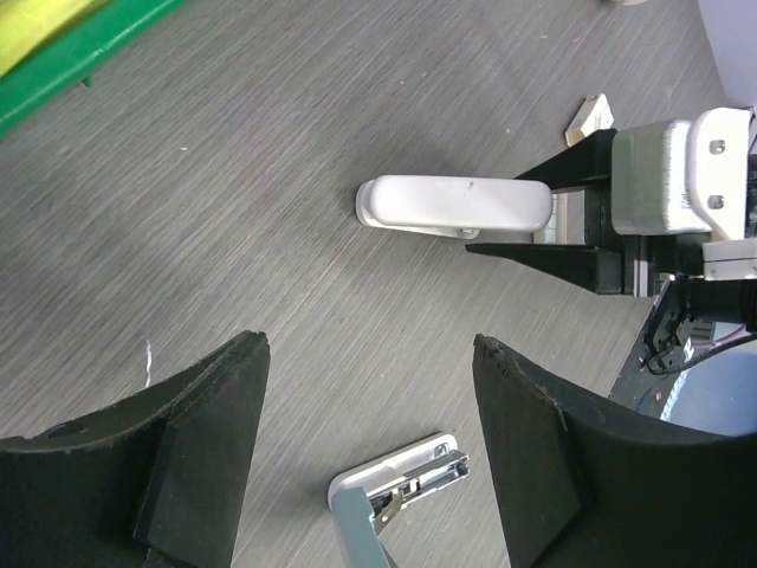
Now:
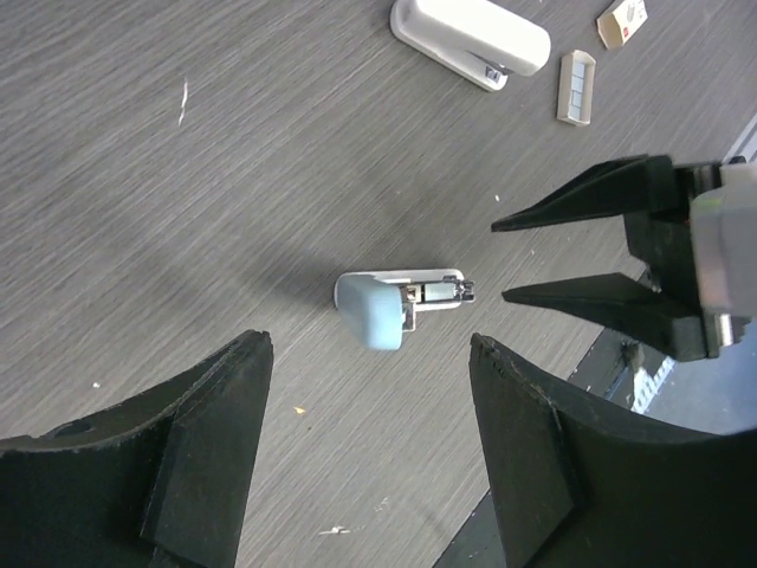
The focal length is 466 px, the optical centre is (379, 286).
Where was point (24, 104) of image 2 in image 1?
out of view
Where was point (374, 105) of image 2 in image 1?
[349, 298]
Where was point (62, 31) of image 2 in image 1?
[6, 340]
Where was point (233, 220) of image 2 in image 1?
hidden
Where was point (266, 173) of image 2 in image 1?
hidden
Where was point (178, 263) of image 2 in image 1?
hidden
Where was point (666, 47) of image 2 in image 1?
hidden
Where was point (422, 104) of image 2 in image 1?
[399, 279]
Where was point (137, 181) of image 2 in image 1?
hidden
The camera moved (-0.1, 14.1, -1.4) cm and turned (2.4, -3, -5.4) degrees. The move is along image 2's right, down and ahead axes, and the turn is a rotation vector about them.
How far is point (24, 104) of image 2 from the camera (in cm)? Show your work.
In image 1: out of view, so can't triangulate
Depth by eye ≈ 21.8 cm
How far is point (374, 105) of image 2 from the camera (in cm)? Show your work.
In image 1: (349, 298)
Lens distortion: small
With the camera's turn undone = (349, 298) rotated by (-2.4, 3, 5.4) degrees = (371, 316)
Parallax in y = 316 − 105 = 211 px
Pixels from centre = 316 − 286 = 30 px
Depth = (focal length × move down − pixels from centre × move ahead) / parallax = (466 × 14.1 − 30 × (-1.4)) / 211 = (6570.6 − (-42)) / 211 = 6612.6 / 211 = 31.3 cm
